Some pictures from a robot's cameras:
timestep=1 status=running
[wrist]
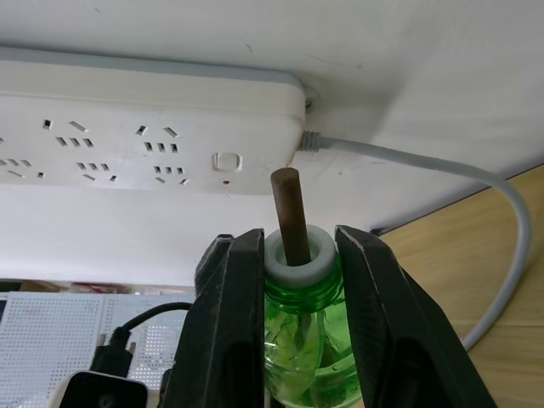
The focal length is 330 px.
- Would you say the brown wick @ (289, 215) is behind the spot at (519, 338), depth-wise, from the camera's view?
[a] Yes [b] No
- b
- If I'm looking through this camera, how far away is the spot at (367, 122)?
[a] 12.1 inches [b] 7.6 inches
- b
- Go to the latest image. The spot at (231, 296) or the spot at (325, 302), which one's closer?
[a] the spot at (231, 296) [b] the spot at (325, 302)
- a
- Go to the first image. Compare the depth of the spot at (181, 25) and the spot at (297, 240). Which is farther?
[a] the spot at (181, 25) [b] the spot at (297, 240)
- a
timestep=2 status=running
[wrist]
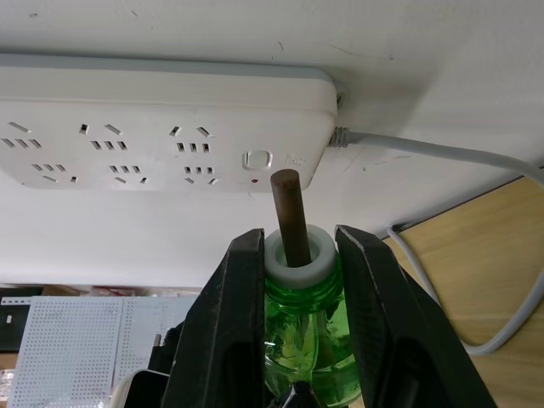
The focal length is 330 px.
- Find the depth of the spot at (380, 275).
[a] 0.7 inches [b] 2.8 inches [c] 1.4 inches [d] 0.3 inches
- b
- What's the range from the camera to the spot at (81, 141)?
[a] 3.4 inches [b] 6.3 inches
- b
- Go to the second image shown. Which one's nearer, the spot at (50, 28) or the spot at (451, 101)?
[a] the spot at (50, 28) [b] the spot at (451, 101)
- a
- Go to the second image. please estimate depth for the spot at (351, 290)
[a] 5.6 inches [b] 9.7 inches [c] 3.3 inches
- c
